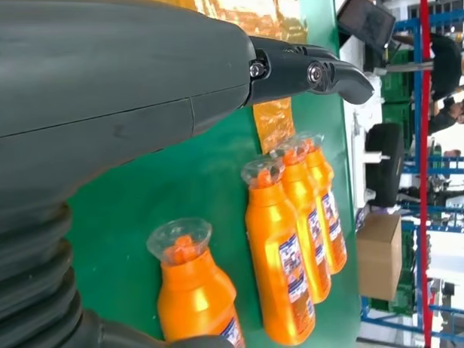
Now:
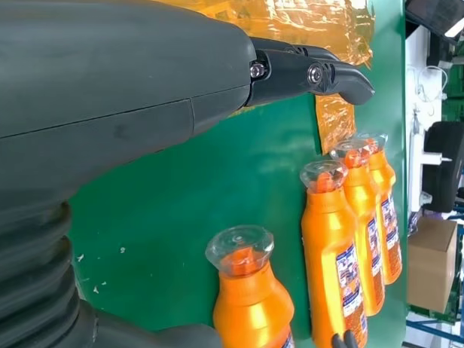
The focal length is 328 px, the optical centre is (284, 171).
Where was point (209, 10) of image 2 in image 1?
hidden
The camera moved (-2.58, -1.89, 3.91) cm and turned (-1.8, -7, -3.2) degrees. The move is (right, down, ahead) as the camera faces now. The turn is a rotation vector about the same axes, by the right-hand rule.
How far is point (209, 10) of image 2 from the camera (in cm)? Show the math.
Same point in image 1: hidden, so can't triangulate
Depth ≈ 29.2 cm
